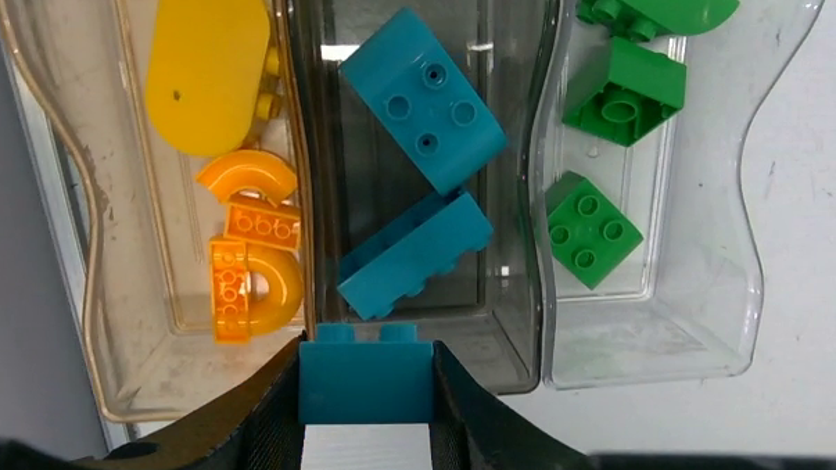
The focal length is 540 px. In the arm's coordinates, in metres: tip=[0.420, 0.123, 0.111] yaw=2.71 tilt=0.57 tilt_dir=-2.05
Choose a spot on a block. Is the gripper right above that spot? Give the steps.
Block: at (402, 74)
Spot straight below the gripper: (369, 350)
Gap right in the picture ≈ 0.010 m
Gap up in the picture ≈ 0.075 m
Picture right, in the arm's axes = (cos(yaw), sin(yaw)) = (cos(2.71), sin(2.71)) = (-0.908, 0.418)
Picture up, in the arm's axes = (-sin(yaw), cos(yaw)) = (-0.418, -0.908)
Move = gap right × picture right + gap up × picture up = 0.010 × (-0.908, 0.418) + 0.075 × (-0.418, -0.908) = (-0.040, -0.064) m
New position = tip + move = (0.420, 0.123) + (-0.040, -0.064) = (0.380, 0.059) m
Length of the move = √((-0.040)² + (-0.064)²) = 0.075 m
Lined up (within 0.02 m)? 0.075 ≥ 0.02, so no
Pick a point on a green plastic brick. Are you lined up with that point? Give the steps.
Green plastic brick: at (628, 89)
Spot straight below the gripper: (369, 350)
Gap right in the picture ≈ 0.092 m
Gap up in the picture ≈ 0.072 m
Picture right, in the arm's axes = (cos(yaw), sin(yaw)) = (cos(2.71), sin(2.71)) = (-0.908, 0.418)
Picture up, in the arm's axes = (-sin(yaw), cos(yaw)) = (-0.418, -0.908)
Move = gap right × picture right + gap up × picture up = 0.092 × (-0.908, 0.418) + 0.072 × (-0.418, -0.908) = (-0.114, -0.027) m
New position = tip + move = (0.420, 0.123) + (-0.114, -0.027) = (0.306, 0.096) m
Length of the move = √((-0.114)² + (-0.027)²) = 0.117 m
Lined up (within 0.02 m)? 0.117 ≥ 0.02, so no
